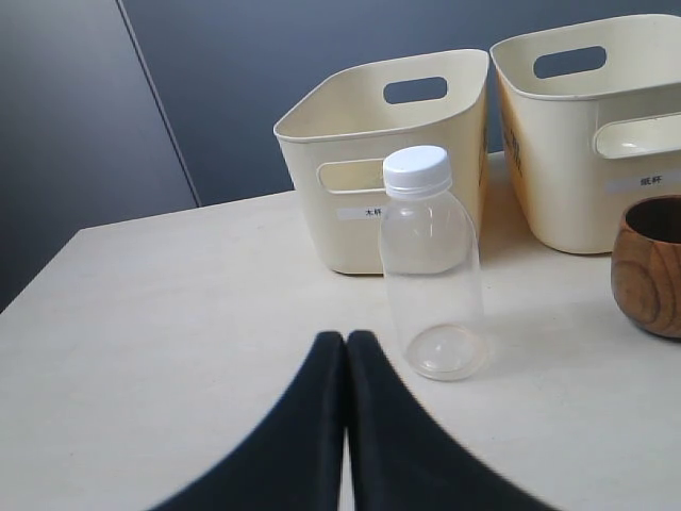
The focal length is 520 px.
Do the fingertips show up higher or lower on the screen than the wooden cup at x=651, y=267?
The fingertips are lower in the image.
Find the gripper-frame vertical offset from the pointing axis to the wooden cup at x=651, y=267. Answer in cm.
In the gripper's frame, the vertical correction needed to align with the wooden cup at x=651, y=267 is 6.6 centimeters down.
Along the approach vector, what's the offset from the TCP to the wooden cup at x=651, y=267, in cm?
20.2 centimeters or so.
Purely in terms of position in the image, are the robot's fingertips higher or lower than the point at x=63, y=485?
The robot's fingertips are higher in the image.
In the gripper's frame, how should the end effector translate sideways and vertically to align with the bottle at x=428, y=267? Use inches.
The in-plane displacement from the gripper axis to the bottle at x=428, y=267 amounts to 2.1 inches to the right and 2.5 inches down.
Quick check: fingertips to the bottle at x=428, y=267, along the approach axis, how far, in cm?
Close to 19.8 centimeters.
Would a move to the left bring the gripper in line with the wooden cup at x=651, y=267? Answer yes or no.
no
